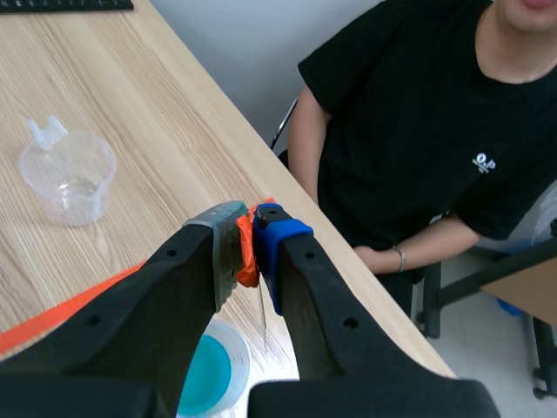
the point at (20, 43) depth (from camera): 53.2 centimetres
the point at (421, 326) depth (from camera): 136.0 centimetres
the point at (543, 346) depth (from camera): 147.0 centimetres
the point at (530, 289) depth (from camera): 107.7 centimetres
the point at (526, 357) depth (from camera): 151.5 centimetres
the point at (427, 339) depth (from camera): 139.2 centimetres
